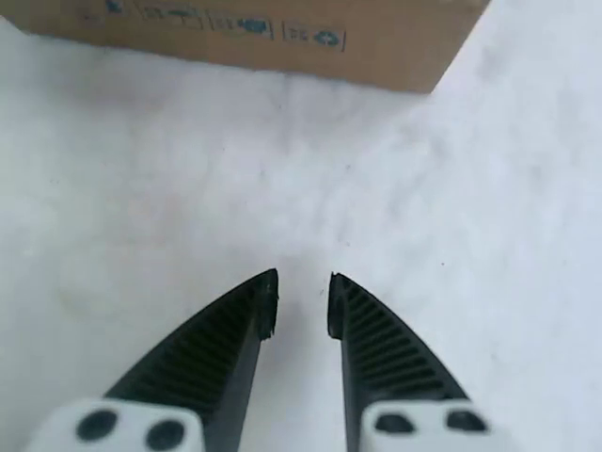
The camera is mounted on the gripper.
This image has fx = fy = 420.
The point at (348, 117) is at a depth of 19 centimeters.
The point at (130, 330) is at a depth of 17 centimeters.
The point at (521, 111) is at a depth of 19 centimeters.
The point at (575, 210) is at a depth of 18 centimeters.
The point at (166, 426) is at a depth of 7 centimeters.
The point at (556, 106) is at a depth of 19 centimeters.
